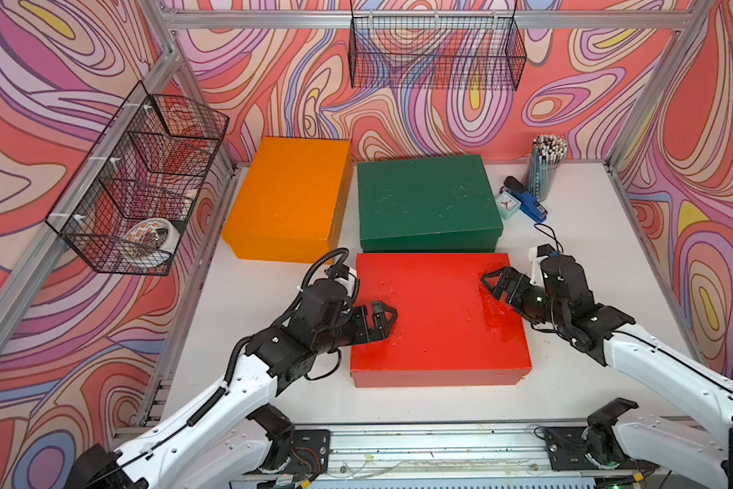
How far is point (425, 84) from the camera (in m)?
1.085
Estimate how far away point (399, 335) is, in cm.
76.8
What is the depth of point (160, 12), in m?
0.874
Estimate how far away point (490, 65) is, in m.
1.030
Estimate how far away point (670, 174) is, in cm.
100.5
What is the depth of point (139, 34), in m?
0.856
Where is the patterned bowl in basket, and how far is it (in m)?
(147, 244), 0.706 m
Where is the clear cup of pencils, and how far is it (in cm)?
(548, 150), 100.7 cm
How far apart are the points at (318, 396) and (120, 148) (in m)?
0.614
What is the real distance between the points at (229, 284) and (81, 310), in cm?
30.9
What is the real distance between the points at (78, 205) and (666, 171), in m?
1.247
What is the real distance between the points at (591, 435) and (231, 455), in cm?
56.8
